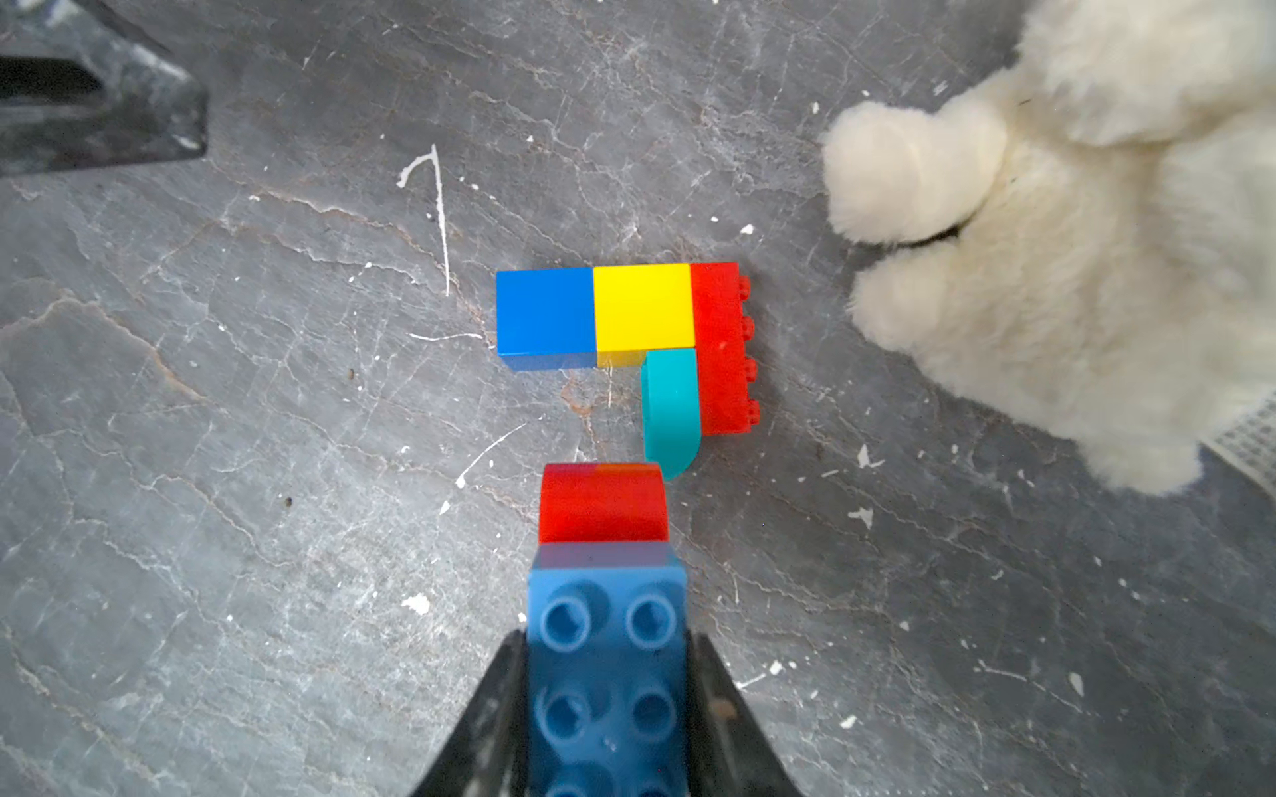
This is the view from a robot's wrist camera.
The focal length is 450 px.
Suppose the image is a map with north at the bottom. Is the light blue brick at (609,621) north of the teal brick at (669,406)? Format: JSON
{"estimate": "yes"}
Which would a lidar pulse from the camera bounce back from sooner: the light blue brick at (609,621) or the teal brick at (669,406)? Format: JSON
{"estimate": "the light blue brick"}
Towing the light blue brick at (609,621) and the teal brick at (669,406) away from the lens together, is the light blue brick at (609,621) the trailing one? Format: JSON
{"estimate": "yes"}
